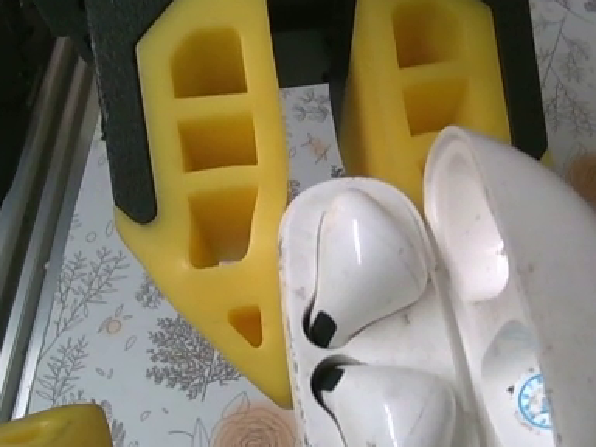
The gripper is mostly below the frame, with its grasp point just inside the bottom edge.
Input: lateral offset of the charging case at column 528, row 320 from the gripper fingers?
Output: Looks like 19 mm right.
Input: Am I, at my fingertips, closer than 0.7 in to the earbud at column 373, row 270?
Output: No.
